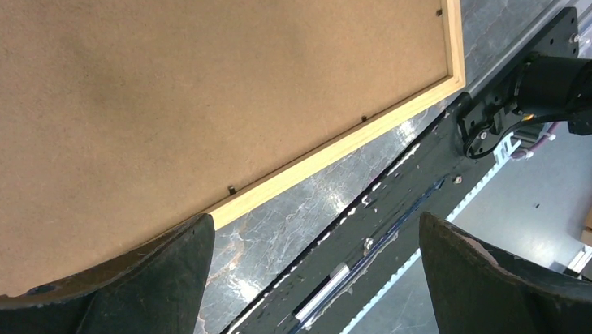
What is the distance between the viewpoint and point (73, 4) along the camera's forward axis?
18.4cm

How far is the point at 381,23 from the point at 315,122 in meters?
0.095

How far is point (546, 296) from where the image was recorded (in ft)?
0.200

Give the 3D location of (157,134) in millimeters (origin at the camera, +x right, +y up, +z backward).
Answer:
(-86, 20, -226)

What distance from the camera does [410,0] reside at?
0.927ft

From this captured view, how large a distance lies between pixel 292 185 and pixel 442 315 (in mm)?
175

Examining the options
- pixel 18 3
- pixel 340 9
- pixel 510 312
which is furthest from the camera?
pixel 340 9

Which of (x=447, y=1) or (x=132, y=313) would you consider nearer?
(x=132, y=313)

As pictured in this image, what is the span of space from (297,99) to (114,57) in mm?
119

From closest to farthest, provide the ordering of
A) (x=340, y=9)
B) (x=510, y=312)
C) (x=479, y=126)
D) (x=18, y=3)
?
(x=510, y=312) < (x=18, y=3) < (x=340, y=9) < (x=479, y=126)

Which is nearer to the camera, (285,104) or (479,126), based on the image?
(285,104)

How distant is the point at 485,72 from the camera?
0.353 metres

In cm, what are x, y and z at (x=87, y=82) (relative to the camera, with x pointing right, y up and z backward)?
(-11.3, 4.6, -19.8)

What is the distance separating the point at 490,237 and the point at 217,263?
0.375m

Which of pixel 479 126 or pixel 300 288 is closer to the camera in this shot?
pixel 300 288

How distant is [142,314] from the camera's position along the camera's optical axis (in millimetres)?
89

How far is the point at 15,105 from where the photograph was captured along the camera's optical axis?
19.0 centimetres

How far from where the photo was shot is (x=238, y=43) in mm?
228

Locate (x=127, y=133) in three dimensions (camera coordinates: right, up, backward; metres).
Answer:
(-0.101, 0.020, -0.218)

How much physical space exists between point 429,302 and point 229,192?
0.324 metres

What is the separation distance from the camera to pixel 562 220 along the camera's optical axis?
0.559 meters

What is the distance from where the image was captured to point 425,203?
1.211 ft

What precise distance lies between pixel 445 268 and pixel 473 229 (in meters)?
0.372
